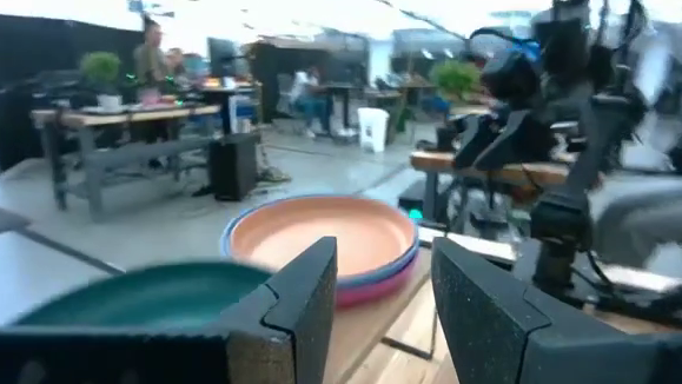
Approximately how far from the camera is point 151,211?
316.3 cm

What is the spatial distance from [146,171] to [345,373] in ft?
13.025

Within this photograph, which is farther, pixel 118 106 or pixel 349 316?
pixel 118 106

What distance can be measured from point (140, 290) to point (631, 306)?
0.647 meters

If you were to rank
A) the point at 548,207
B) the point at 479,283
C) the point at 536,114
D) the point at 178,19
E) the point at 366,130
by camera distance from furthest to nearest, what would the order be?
1. the point at 366,130
2. the point at 178,19
3. the point at 548,207
4. the point at 536,114
5. the point at 479,283

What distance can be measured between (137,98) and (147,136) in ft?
1.144

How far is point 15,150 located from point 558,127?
14.925 feet

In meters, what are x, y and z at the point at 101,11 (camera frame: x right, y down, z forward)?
(-2.306, -1.747, 3.721)

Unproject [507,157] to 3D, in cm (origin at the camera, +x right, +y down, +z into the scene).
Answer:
(17.6, -3.7, 39.7)

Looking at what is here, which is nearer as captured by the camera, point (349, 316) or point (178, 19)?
point (349, 316)

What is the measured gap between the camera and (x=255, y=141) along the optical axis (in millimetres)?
3723

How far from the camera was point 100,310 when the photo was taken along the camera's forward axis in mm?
277

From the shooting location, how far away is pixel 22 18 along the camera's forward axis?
3.387 m

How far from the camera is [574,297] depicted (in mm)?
571

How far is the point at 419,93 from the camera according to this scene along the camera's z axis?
15.945ft

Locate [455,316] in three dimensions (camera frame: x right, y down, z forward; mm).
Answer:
(26, 28, 86)

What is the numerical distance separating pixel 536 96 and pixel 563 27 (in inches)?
3.03

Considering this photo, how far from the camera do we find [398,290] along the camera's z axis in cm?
35.8

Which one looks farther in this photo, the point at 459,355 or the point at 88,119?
the point at 88,119

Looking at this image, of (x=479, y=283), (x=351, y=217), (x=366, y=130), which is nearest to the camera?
(x=479, y=283)

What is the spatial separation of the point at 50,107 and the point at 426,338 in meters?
3.749

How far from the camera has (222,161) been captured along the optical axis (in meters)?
3.413

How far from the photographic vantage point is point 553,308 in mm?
64
